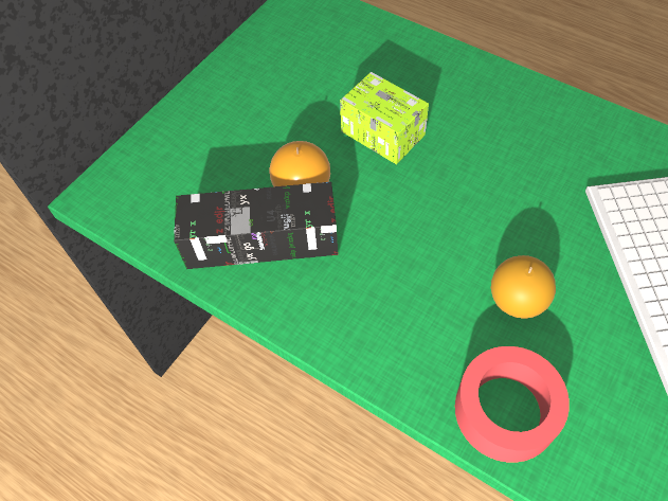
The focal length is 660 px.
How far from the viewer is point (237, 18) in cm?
106.8

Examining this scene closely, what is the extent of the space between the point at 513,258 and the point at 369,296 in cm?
17.9

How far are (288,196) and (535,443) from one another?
15.68 inches

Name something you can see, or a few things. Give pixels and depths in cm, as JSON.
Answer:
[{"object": "box", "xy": [255, 225], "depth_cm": 79.2}]

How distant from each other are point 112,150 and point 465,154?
0.503 m

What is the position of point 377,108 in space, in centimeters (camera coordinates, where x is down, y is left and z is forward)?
(-19.2, -5.9, 88.9)

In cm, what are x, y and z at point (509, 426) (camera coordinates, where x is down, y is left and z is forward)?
(19.4, -19.4, 72.4)

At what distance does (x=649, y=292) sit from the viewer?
78.4 centimetres

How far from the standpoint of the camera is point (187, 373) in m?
1.434

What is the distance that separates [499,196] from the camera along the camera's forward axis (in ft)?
2.908

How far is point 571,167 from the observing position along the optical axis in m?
0.907

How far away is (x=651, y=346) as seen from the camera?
755 millimetres

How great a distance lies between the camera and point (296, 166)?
32.86 inches

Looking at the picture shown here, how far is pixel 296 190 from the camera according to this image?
81.8 centimetres

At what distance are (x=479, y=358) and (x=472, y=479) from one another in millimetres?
679
